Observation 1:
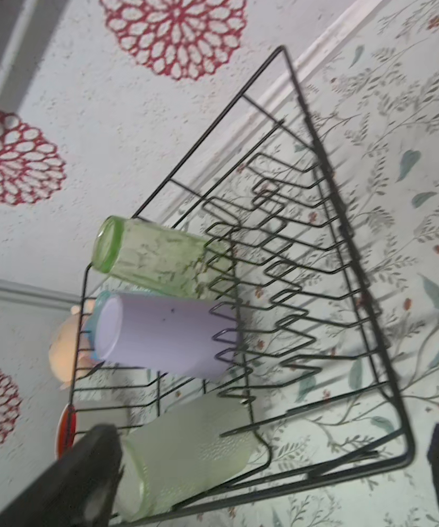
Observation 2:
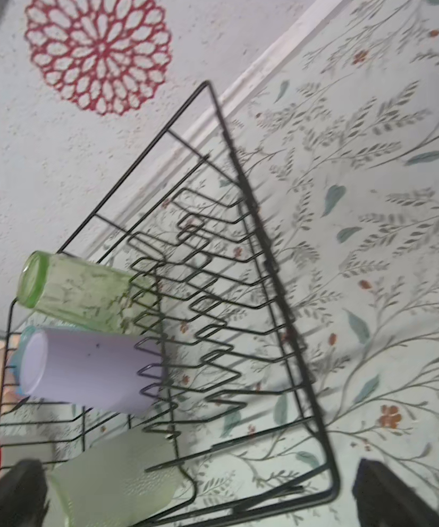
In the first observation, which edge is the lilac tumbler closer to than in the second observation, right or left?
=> right
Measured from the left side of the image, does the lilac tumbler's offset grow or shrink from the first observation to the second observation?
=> shrink
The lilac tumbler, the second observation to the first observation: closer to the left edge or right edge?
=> right edge
